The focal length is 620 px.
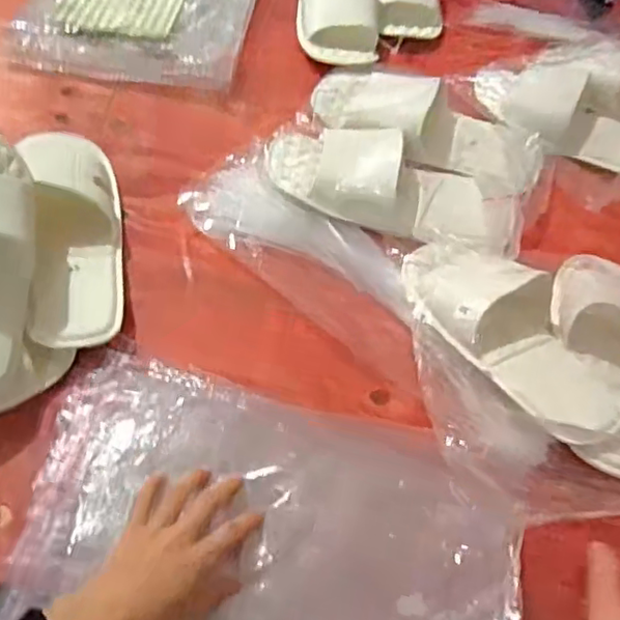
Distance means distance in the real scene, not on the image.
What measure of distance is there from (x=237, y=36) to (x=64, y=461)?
0.54 metres

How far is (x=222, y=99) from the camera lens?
0.75m

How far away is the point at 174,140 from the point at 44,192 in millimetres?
217

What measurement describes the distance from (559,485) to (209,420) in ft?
0.98

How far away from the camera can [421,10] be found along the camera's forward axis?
85.3cm

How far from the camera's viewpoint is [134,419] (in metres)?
0.52

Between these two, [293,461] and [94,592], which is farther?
[293,461]

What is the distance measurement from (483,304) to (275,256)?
0.657 ft

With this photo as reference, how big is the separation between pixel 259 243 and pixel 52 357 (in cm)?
23.1

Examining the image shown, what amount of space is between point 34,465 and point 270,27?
61.2 centimetres

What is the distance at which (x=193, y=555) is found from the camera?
1.391ft

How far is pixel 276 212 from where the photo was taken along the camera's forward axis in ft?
2.12

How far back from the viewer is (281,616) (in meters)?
0.46

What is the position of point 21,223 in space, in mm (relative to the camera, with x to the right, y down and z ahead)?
(-256, -74, 525)

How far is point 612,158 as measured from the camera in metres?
0.77

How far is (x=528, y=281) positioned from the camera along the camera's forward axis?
58.9 cm

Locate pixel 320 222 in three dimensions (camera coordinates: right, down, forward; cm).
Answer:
(0.6, -8.5, 64.9)

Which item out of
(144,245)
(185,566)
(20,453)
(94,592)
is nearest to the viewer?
(94,592)

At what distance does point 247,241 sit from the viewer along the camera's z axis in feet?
2.06

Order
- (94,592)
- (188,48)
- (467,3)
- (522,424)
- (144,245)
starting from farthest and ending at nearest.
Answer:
1. (467,3)
2. (188,48)
3. (144,245)
4. (522,424)
5. (94,592)

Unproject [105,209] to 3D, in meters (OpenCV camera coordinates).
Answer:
(-0.209, -0.097, 0.612)

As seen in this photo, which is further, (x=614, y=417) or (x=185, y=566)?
(x=614, y=417)
